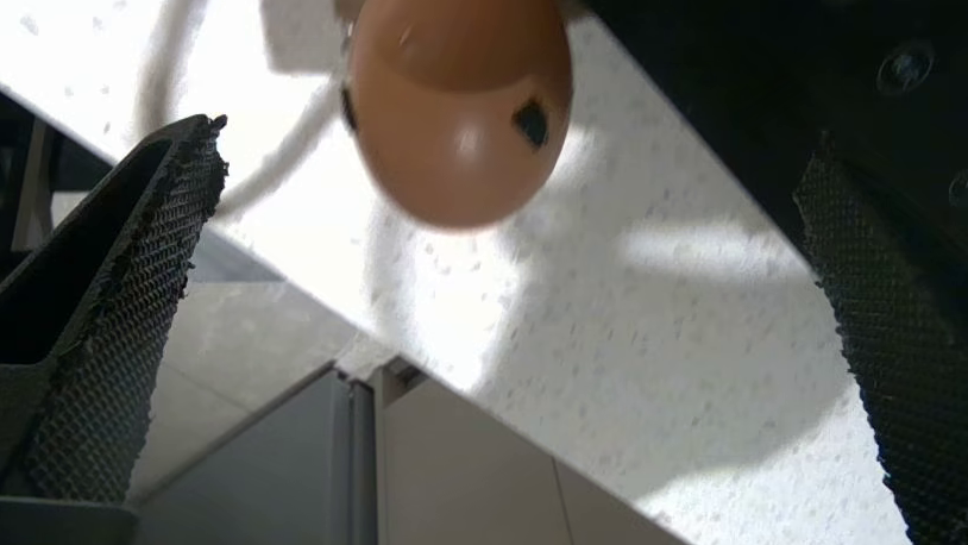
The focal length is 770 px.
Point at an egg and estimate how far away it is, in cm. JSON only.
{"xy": [460, 80], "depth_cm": 12.8}
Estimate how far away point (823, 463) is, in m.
0.278
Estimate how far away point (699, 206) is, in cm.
19.9
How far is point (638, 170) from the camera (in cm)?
19.0
